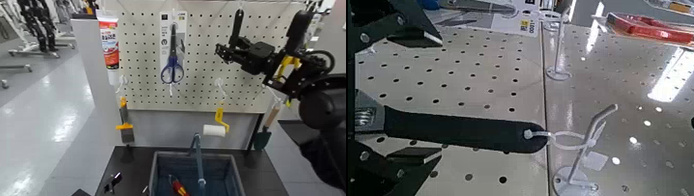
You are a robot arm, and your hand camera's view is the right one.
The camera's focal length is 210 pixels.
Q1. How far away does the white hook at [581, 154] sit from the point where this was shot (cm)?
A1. 14.4

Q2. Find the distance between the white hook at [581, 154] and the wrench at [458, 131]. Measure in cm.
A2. 8.4

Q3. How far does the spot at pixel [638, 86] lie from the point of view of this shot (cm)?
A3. 31.0

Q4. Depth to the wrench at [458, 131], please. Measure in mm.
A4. 124

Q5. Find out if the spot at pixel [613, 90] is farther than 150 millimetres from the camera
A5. yes

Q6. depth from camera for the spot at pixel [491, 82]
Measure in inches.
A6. 11.0

